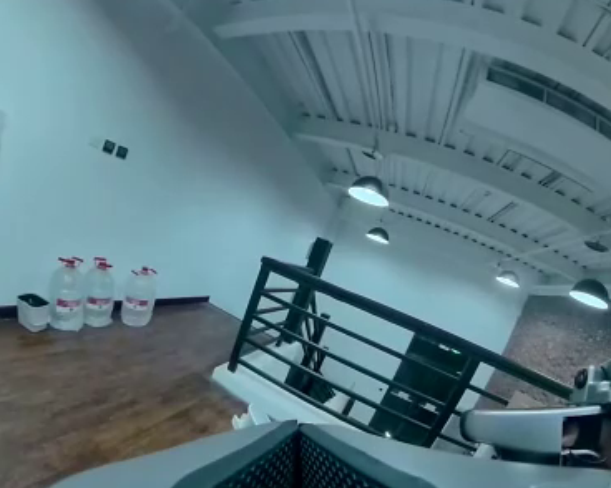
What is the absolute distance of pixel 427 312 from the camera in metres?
5.101

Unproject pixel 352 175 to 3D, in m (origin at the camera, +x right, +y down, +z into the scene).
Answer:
(0.946, -1.404, 5.063)

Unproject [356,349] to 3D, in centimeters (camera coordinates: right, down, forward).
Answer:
(108.4, 220.0, 490.5)

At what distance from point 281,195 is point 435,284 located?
383.9 centimetres

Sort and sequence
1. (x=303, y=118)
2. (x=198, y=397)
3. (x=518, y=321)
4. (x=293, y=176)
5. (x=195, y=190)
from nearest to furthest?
(x=198, y=397), (x=195, y=190), (x=303, y=118), (x=293, y=176), (x=518, y=321)

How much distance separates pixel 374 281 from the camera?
219.58 inches

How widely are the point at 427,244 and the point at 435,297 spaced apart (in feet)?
3.947

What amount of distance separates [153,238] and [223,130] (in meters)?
1.339

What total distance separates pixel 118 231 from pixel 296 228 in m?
3.149

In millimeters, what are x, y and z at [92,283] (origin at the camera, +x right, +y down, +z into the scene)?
(-1632, 235, 1562)

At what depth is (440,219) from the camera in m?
4.579

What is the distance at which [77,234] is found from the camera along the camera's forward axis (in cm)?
153.6

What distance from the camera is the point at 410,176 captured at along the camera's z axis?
4208 millimetres

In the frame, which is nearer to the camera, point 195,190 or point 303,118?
point 195,190

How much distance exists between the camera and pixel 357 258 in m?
5.794

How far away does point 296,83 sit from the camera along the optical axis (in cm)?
291.8

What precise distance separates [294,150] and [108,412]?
12.573ft

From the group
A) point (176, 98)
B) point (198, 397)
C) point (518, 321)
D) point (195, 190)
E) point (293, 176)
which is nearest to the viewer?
point (198, 397)

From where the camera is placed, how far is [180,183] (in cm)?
232.2

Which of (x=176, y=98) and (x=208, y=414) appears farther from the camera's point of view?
(x=176, y=98)

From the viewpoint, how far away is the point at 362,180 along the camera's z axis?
2.823 m

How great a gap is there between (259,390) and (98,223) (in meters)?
1.811

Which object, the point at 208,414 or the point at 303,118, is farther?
the point at 303,118
